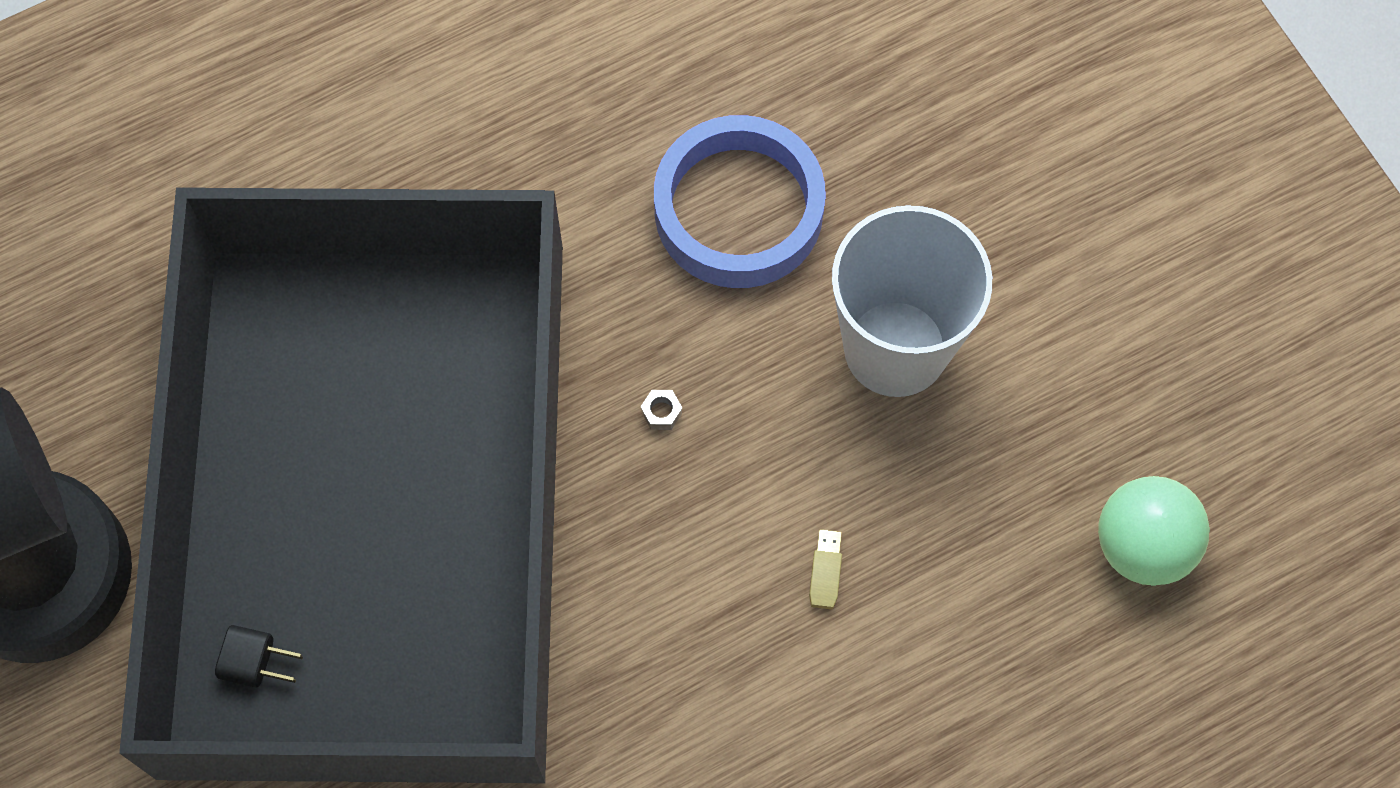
Input: distance camera the plug seen at (826, 570)
Use cm.
Output: 113.8 centimetres.
Input: If I'm looking through this camera, how far away is the ball seen at (1153, 530), in cm?
Output: 109.6 centimetres.
Input: What's the camera depth reading for the nut seen at (661, 398), in cm?
Output: 117.2 centimetres.
